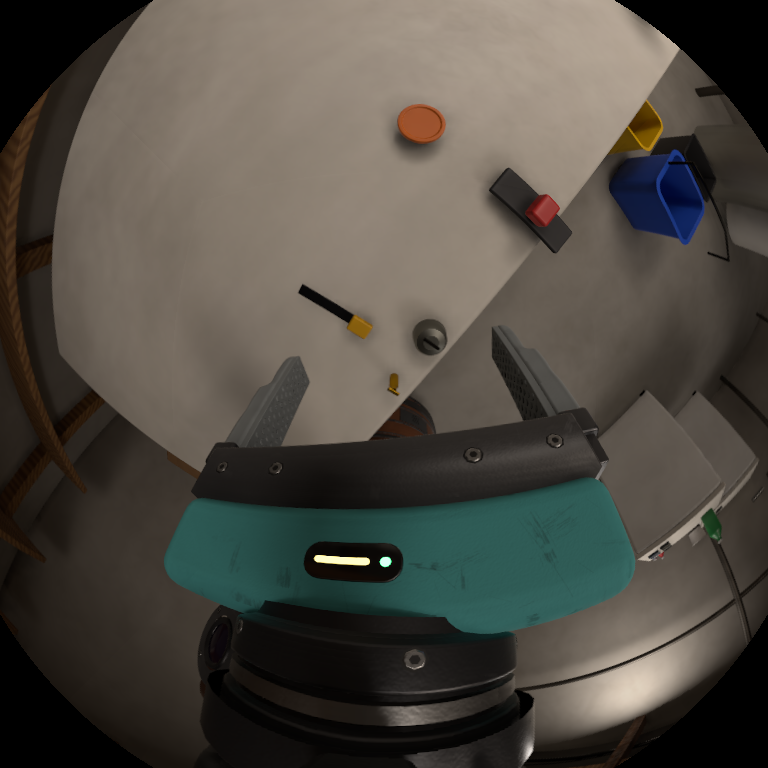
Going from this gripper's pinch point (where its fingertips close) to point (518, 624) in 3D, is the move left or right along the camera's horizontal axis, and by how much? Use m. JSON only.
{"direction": "right", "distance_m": 0.016}

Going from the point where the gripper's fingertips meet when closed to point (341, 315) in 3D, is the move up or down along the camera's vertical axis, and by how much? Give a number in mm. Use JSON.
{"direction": "up", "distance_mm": 93}

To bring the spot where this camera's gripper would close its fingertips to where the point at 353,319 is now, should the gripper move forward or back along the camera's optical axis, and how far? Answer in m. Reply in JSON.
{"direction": "forward", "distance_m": 0.253}

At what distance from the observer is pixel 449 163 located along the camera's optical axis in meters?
0.282

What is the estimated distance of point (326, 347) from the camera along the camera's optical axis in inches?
17.80

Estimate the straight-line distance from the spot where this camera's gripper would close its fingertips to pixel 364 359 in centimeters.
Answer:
31.3

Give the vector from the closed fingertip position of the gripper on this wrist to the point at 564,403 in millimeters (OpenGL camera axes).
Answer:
(56, -23, 73)

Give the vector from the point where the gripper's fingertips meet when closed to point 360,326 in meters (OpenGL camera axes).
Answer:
(-0.042, 0.072, -0.258)

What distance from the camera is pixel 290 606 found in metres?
0.033

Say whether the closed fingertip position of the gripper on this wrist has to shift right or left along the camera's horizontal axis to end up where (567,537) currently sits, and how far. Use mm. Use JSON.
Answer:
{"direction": "right", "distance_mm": 27}

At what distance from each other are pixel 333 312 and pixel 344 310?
0.72 inches

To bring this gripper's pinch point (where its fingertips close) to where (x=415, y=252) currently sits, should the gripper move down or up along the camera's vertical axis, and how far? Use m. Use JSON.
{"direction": "up", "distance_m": 0.175}

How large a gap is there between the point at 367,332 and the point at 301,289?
0.127 m

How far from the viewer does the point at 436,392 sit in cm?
144.6

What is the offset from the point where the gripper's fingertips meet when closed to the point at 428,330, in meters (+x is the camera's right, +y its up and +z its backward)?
(0.060, 0.063, -0.239)

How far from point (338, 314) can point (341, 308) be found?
0.45 inches

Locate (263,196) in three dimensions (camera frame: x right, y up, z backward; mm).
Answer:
(-184, 287, -315)

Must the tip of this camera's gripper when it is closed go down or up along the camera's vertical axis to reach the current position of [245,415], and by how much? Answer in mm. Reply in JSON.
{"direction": "down", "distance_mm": 31}

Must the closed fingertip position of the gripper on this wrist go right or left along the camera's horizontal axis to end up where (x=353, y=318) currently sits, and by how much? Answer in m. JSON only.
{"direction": "left", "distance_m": 0.053}

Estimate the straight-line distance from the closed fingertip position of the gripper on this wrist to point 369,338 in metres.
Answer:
0.295
